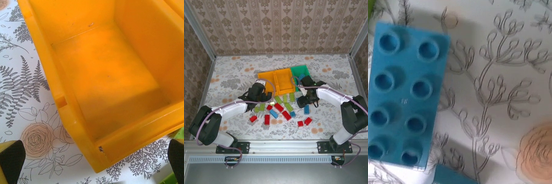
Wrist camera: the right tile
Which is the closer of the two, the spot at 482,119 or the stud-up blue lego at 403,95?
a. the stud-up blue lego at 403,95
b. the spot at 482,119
a
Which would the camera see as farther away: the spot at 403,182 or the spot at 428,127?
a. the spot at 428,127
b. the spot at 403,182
b
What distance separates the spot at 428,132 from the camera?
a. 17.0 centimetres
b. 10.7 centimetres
b
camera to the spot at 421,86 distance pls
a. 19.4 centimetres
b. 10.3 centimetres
b
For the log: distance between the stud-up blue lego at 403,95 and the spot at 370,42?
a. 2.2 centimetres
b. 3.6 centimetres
b
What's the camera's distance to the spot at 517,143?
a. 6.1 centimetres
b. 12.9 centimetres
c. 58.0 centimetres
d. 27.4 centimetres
b
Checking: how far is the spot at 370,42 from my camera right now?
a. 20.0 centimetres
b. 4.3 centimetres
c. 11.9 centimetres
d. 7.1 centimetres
c
